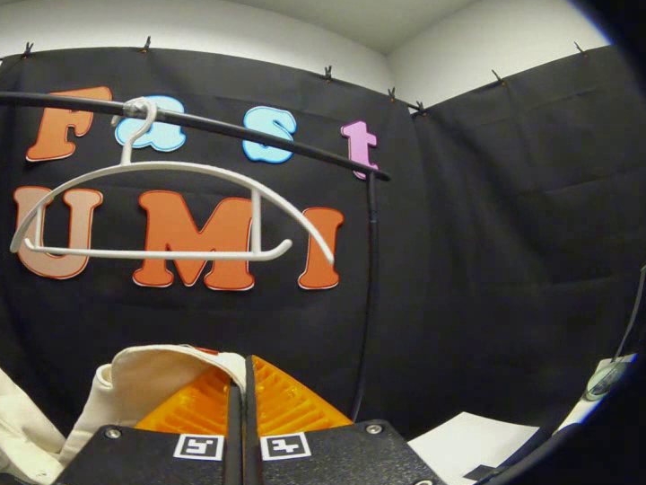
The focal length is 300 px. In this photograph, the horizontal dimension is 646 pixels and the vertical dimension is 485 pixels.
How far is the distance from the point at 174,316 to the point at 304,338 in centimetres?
47.9

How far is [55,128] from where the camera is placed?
569 mm

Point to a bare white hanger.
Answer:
(165, 208)

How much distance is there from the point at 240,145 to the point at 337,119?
0.489 m

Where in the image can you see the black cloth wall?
(515, 235)

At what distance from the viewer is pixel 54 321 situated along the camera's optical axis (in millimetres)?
593

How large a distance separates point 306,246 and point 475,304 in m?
0.810

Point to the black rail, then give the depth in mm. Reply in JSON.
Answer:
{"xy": [246, 132], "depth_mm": 355}

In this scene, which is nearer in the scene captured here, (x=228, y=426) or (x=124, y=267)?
(x=228, y=426)

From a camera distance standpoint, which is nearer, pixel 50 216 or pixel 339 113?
pixel 50 216

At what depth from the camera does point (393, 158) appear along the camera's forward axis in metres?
1.331

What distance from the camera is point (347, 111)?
1213 millimetres

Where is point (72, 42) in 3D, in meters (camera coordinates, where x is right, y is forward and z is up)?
(-1.321, 0.765, 1.344)

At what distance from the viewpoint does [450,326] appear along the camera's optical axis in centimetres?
119.2

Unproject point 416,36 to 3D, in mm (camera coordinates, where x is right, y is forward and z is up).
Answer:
(1090, 1949, 2082)

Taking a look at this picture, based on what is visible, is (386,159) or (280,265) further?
(386,159)

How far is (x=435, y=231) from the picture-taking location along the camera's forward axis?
1.372 metres

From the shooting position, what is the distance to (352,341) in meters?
1.113

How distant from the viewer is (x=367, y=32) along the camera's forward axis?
6.716 ft

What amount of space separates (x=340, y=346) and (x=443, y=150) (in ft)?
3.842
